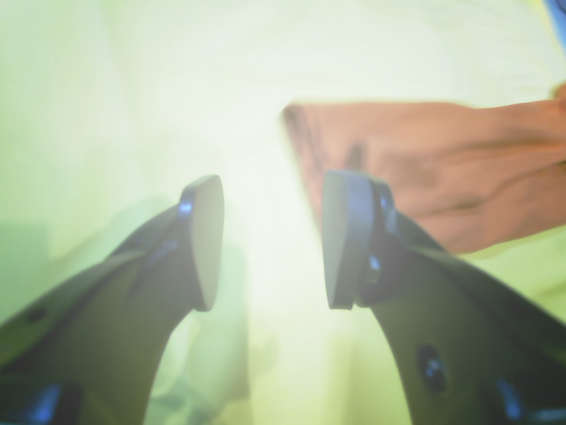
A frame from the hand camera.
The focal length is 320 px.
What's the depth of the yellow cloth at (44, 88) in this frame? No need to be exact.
7 inches.
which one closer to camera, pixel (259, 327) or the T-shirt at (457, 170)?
Pixel (259, 327).
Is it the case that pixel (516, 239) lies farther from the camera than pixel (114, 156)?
Yes.
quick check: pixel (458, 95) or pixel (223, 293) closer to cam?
Pixel (223, 293).
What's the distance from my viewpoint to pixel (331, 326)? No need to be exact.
8 inches.
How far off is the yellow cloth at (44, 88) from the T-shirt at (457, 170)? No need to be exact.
13 inches.
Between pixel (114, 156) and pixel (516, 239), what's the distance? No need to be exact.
15 inches.
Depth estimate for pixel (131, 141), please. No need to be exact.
7 inches.
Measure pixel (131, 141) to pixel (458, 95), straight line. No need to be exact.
14 inches.
